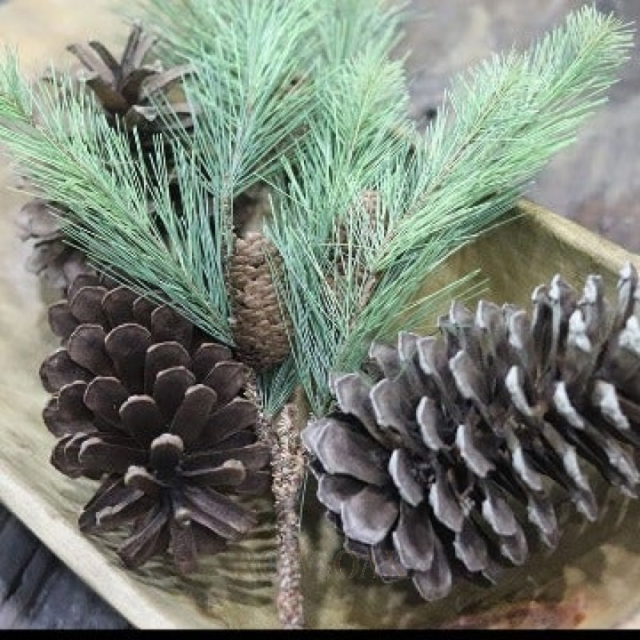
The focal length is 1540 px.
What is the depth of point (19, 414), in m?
0.480
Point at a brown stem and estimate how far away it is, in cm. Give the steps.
Pixel: (287, 507)
Opposite edges: (286, 406), (290, 627)
Size in the image = √((290 − 286)² + (627 − 406)²) = 221 px
Physical size ≈ 6.4 cm
Depth = focal length × physical size / size in the image = 1540 × 6.4 / 221 = 44.6 cm
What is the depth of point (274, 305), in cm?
46.4
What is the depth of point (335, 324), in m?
0.451
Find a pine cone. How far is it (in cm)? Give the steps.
Pixel: (150, 425)
Opposite edges: (78, 278), (215, 552)
Size in the image = √((215 − 78)² + (552 − 278)²) = 306 px
Physical size ≈ 8.6 cm
Depth = focal length × physical size / size in the image = 1540 × 8.6 / 306 = 43.3 cm
